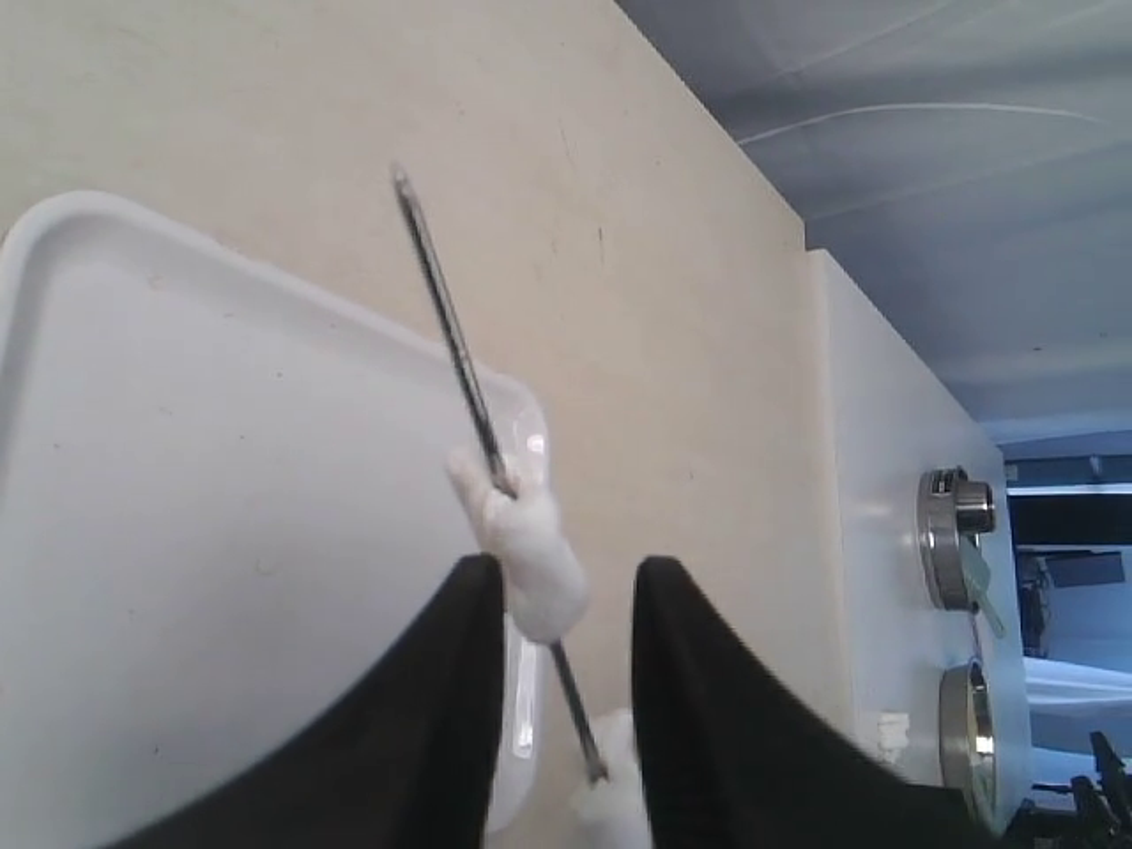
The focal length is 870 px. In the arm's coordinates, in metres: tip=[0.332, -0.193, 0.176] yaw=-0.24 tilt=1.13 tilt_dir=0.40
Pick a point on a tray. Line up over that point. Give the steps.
Tray: pixel (230, 512)
Where the gripper would land: left of the picture
Offset right in the picture ≈ 0.085 m
Offset up in the picture ≈ 0.025 m
Picture right, in the arm's axes = (cos(yaw), sin(yaw)) = (cos(-0.24), sin(-0.24)) = (0.971, -0.238)
Picture up, in the arm's axes = (-sin(yaw), cos(yaw)) = (0.238, 0.971)
Move = offset right × picture right + offset up × picture up = 0.085 × (0.971, -0.238) + 0.025 × (0.238, 0.971) = (0.088, 0.004) m
Target = tip + move = (0.332, -0.193) + (0.088, 0.004) = (0.420, -0.189) m
Distance to move = √(0.088² + 0.004²) = 0.088 m
Lined up before the move (within 0.02 m)? 0.088 ≥ 0.02, so no
